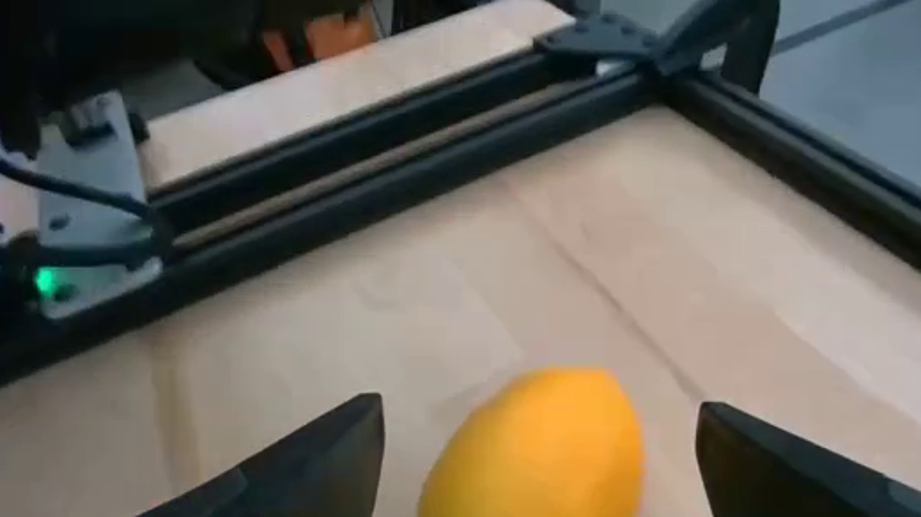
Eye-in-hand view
The alignment correction needed for the yellow lemon-like fruit @ (535, 487) in the tool frame is 0.0cm to the left and 3.3cm down.
The distance between the camera and the yellow lemon-like fruit @ (535, 487) comes out to 14.4cm.
